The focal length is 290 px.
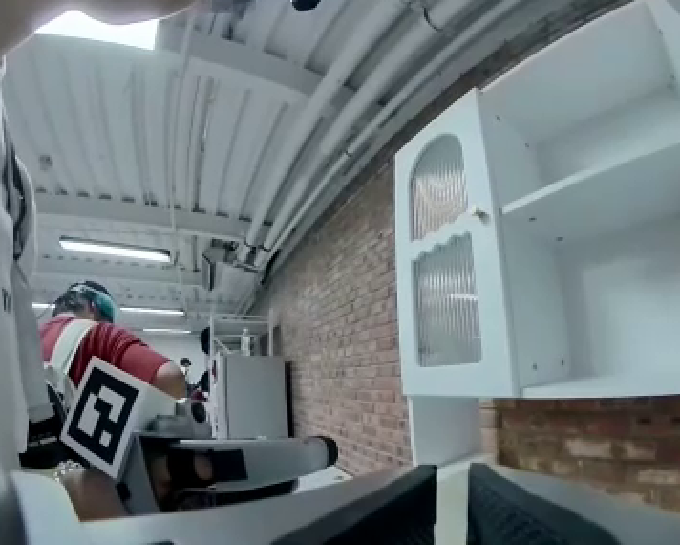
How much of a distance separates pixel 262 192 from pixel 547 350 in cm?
255.2

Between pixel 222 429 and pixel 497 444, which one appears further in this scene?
pixel 222 429

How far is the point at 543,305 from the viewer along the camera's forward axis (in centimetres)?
51.7

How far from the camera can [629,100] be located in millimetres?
379

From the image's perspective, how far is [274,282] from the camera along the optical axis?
11.112 feet

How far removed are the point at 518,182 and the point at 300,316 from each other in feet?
6.71

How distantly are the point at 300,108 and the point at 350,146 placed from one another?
35.4 cm

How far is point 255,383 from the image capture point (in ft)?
7.84

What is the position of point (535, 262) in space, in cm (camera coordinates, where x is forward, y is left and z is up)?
(53.7, -41.9, 3.4)

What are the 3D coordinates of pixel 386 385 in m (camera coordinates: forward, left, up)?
(1.257, -0.194, -0.513)

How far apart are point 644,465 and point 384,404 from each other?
3.483ft

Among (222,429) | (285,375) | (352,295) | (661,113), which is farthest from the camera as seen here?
(285,375)

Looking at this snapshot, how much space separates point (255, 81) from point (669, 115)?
1.67 m

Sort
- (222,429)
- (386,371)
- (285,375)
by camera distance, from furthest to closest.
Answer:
(285,375)
(222,429)
(386,371)

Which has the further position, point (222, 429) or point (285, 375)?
point (285, 375)

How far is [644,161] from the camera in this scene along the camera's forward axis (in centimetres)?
25.8

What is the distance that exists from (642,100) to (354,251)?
4.986 feet

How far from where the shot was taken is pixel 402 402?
1138 mm

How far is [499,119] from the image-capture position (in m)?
0.57

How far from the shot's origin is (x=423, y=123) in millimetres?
1304

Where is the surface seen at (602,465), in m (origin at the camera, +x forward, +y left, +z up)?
(0.395, -0.591, -0.460)

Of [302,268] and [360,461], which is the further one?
[302,268]

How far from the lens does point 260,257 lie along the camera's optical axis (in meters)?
3.00
